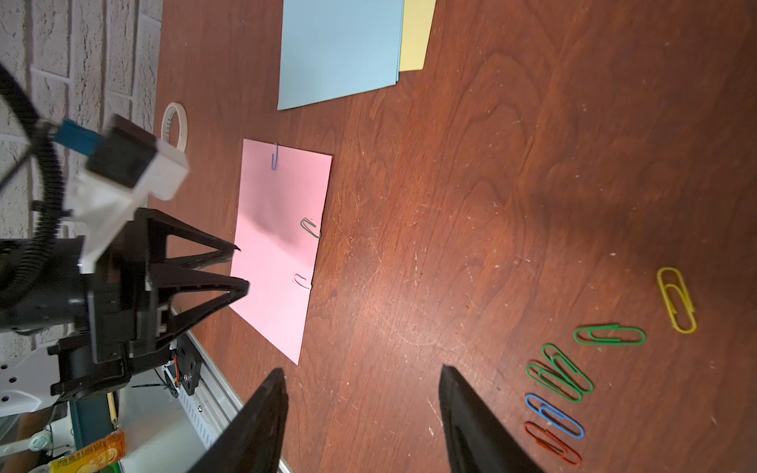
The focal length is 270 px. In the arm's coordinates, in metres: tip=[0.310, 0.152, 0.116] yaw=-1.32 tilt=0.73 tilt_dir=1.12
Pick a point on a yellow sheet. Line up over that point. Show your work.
Yellow sheet: at (419, 25)
Going straight down, the gripper lands at: (454, 308)
Offset right in the picture: about -0.025 m
Offset up in the picture: about 0.188 m
Picture right, in the arm's axes = (cos(yaw), sin(yaw)) = (cos(-1.32), sin(-1.32)) = (0.248, -0.969)
Picture up, in the arm's axes = (-sin(yaw), cos(yaw)) = (0.969, 0.248)
Move = offset right * picture right + offset up * picture up = -0.025 * (0.248, -0.969) + 0.188 * (0.969, 0.248) = (0.176, 0.071) m
Target = tip + move = (0.310, 0.152) + (0.176, 0.071) = (0.486, 0.223) m
Length of the move = sqrt(0.176^2 + 0.071^2) = 0.190 m
Lined up to begin with (within 0.02 m)? 0.190 >= 0.02, so no
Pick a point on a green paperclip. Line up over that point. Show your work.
Green paperclip: at (595, 340)
Going straight down, the gripper lands at: (454, 308)
Offset right in the picture: about 0.074 m
Offset up in the picture: about -0.004 m
Picture right, in the arm's axes = (cos(yaw), sin(yaw)) = (cos(-1.32), sin(-1.32)) = (0.248, -0.969)
Picture up, in the arm's axes = (-sin(yaw), cos(yaw)) = (0.969, 0.248)
Move = offset right * picture right + offset up * picture up = 0.074 * (0.248, -0.969) + (-0.004) * (0.969, 0.248) = (0.014, -0.073) m
Target = tip + move = (0.310, 0.152) + (0.014, -0.073) = (0.324, 0.079) m
Length of the move = sqrt(0.014^2 + (-0.073)^2) = 0.074 m
Lined up to begin with (within 0.02 m)? 0.074 >= 0.02, so no
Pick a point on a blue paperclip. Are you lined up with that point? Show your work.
Blue paperclip: at (548, 411)
Going straight down, the gripper lands at: (454, 308)
Offset right in the picture: about 0.054 m
Offset up in the picture: about -0.047 m
Picture right, in the arm's axes = (cos(yaw), sin(yaw)) = (cos(-1.32), sin(-1.32)) = (0.248, -0.969)
Picture up, in the arm's axes = (-sin(yaw), cos(yaw)) = (0.969, 0.248)
Move = offset right * picture right + offset up * picture up = 0.054 * (0.248, -0.969) + (-0.047) * (0.969, 0.248) = (-0.032, -0.064) m
Target = tip + move = (0.310, 0.152) + (-0.032, -0.064) = (0.278, 0.088) m
Length of the move = sqrt((-0.032)^2 + (-0.064)^2) = 0.072 m
Lined up (within 0.02 m)? 0.072 >= 0.02, so no
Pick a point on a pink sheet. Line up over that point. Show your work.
Pink sheet: at (282, 196)
Going straight down, the gripper lands at: (454, 308)
Offset right in the picture: about -0.186 m
Offset up in the picture: about 0.083 m
Picture right, in the arm's axes = (cos(yaw), sin(yaw)) = (cos(-1.32), sin(-1.32)) = (0.248, -0.969)
Picture up, in the arm's axes = (-sin(yaw), cos(yaw)) = (0.969, 0.248)
Move = offset right * picture right + offset up * picture up = -0.186 * (0.248, -0.969) + 0.083 * (0.969, 0.248) = (0.034, 0.201) m
Target = tip + move = (0.310, 0.152) + (0.034, 0.201) = (0.344, 0.353) m
Length of the move = sqrt(0.034^2 + 0.201^2) = 0.204 m
Lined up to begin with (within 0.02 m)? 0.204 >= 0.02, so no
